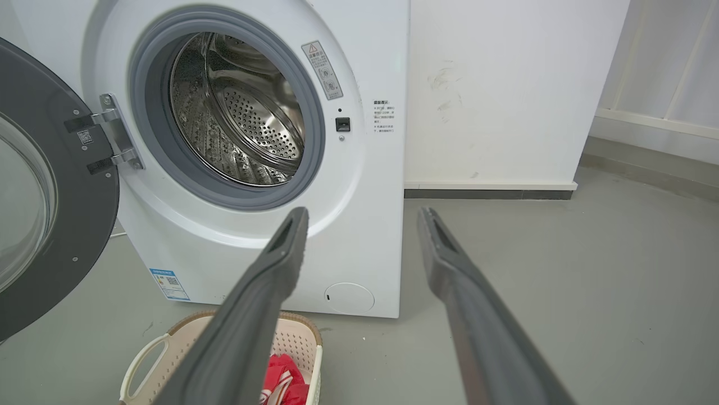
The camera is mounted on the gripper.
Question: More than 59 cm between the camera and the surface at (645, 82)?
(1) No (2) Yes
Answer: 2

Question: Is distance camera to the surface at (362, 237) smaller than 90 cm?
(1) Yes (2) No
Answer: 1

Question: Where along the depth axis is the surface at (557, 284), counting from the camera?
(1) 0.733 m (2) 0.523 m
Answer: 1

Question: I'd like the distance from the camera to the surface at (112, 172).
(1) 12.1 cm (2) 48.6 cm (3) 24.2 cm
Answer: 2

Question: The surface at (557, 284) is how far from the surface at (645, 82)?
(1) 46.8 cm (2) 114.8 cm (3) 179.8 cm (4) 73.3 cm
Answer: 2

